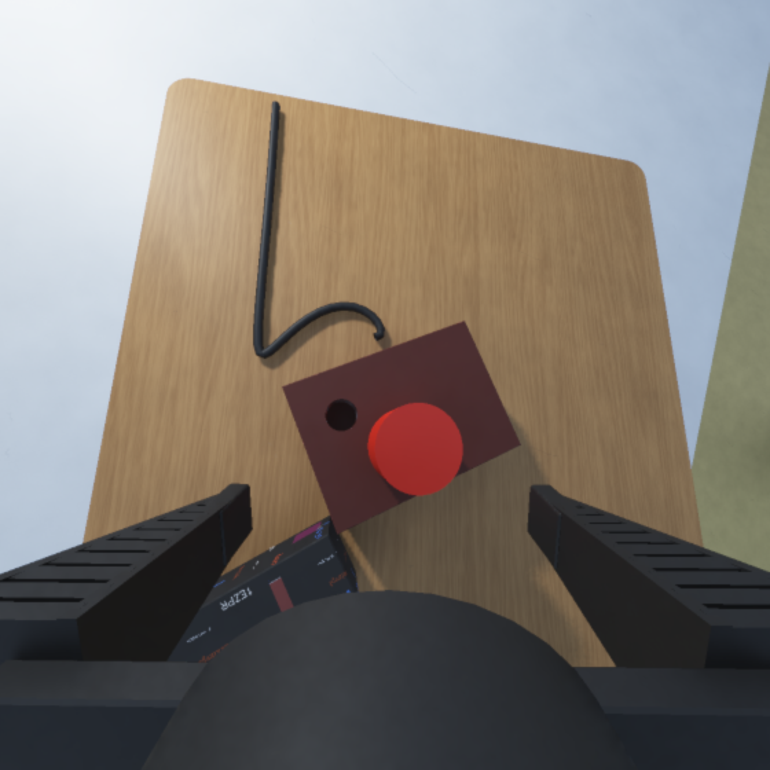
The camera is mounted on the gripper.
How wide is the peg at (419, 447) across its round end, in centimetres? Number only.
4.3
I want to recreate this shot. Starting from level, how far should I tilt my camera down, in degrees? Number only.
77
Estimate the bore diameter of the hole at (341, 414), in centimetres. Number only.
1.8
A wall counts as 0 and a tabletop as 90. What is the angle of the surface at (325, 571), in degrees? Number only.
90
